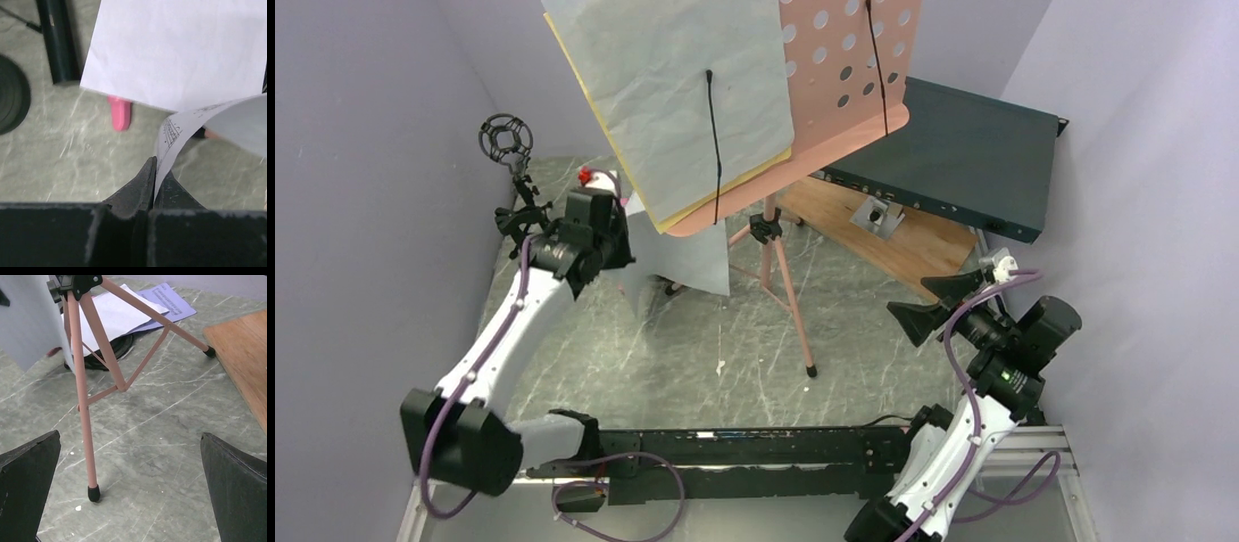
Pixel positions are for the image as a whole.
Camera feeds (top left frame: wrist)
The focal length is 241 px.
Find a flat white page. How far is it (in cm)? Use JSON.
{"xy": [178, 50], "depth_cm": 28.3}
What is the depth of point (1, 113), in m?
0.295
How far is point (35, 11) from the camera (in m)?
0.304
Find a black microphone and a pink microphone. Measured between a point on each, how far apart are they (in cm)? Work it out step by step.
Black microphone: at (58, 39), depth ≈ 27.9 cm
Pink microphone: at (120, 112), depth ≈ 29.7 cm
Gap in the image plane ≈ 10.9 cm
Depth gap = 29.7 - 27.9 = 1.8 cm
Straight-line distance = √(gap in the image plane² + depth gap²) = √(10.9² + 1.8²) = 11.0 cm
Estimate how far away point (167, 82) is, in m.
0.279
